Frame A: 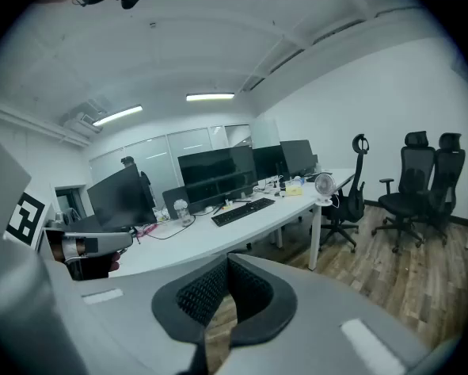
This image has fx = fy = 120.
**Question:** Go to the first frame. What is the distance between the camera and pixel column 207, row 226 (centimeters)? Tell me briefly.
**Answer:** It's 69 cm away.

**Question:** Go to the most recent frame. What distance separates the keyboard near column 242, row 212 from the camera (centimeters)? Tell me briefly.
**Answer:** Roughly 74 cm.

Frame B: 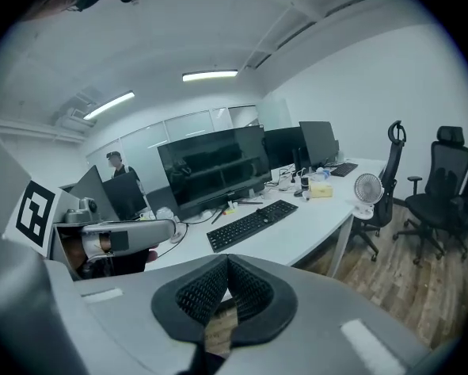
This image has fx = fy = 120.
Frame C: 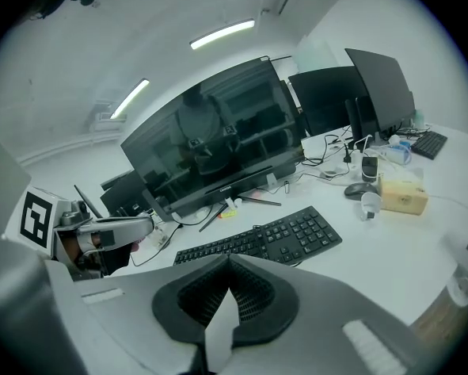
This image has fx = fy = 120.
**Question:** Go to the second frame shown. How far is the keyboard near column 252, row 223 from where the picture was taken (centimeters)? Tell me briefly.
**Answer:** That's 51 cm.

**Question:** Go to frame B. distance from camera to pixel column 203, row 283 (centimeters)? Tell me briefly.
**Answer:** Around 7 cm.

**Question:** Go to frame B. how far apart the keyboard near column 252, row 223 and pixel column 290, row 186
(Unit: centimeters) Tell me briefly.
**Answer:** Roughly 49 cm in a straight line.

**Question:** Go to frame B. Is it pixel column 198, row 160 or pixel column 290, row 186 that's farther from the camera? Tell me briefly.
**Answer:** The farther one is pixel column 290, row 186.

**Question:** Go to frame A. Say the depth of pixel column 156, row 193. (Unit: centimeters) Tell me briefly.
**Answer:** Depth: 285 cm.

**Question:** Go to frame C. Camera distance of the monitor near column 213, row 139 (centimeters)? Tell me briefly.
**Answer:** Around 37 cm.

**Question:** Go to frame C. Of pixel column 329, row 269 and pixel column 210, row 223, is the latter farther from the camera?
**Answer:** Yes

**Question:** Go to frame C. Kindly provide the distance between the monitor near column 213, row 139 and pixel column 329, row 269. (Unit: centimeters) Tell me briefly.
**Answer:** That's roughly 44 cm.

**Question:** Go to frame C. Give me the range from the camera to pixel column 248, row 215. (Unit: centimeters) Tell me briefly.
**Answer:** The camera is 43 cm from pixel column 248, row 215.

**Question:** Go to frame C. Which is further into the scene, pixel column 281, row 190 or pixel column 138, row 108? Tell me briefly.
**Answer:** Probably pixel column 138, row 108.

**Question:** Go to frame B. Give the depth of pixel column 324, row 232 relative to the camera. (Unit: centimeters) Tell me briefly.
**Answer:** About 37 cm.

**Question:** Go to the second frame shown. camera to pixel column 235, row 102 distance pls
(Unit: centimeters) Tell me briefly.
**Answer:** 298 cm.

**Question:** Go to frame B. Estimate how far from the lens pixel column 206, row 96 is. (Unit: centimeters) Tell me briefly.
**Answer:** 268 cm or so.

